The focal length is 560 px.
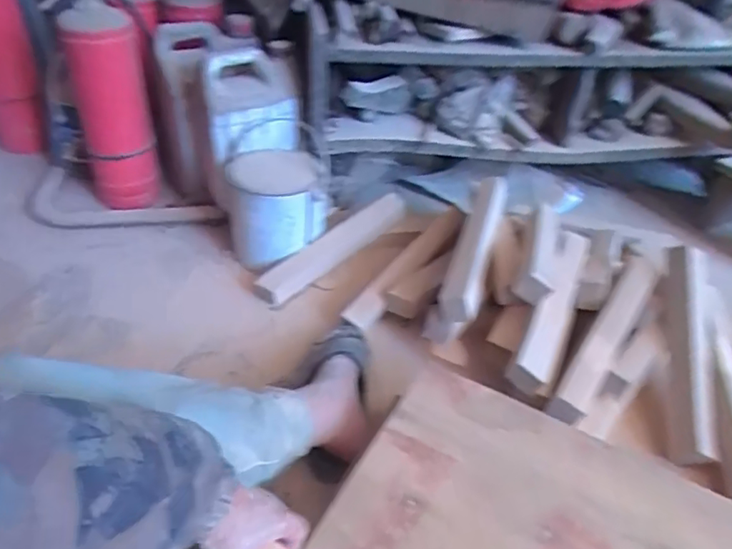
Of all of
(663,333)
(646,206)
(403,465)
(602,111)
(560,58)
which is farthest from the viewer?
(646,206)

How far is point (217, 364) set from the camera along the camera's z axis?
904 mm

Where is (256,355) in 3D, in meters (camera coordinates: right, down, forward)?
(-0.177, 0.132, 0.911)

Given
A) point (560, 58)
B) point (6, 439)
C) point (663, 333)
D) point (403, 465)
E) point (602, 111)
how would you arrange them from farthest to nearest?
point (602, 111)
point (560, 58)
point (663, 333)
point (403, 465)
point (6, 439)

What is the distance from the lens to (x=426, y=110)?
1.153 m

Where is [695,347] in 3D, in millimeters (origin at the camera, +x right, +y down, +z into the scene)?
(494, 110, 839)

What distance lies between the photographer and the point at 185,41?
1.081 metres

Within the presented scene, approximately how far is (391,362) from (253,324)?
0.930 ft

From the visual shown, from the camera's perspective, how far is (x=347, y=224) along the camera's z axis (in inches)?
42.62

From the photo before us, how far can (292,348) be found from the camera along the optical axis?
0.911m

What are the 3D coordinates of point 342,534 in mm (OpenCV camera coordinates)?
(-24, 258, 556)

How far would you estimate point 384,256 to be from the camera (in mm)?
1074

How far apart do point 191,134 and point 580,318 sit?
0.883 meters

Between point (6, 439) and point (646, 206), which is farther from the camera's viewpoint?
point (646, 206)

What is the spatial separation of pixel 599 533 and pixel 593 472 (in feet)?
0.241

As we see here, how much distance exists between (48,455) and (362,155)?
0.886 meters

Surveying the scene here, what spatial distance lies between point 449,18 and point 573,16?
0.726 ft

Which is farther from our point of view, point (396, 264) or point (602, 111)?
point (602, 111)

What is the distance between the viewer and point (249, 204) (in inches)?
39.22

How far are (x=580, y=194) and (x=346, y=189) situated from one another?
21.20 inches

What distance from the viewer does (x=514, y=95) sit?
3.686ft

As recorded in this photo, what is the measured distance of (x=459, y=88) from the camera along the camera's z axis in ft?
3.665

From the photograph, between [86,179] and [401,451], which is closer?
[401,451]
